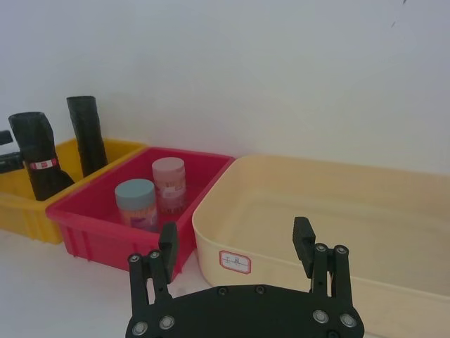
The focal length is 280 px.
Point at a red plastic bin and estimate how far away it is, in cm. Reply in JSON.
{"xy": [74, 216], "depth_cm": 32.2}
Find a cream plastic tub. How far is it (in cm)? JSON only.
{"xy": [388, 214], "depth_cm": 43.2}
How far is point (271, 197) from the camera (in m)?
0.486
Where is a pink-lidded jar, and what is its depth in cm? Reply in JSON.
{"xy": [169, 174], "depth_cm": 41.1}
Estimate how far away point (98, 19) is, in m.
0.479
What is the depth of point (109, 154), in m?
0.564
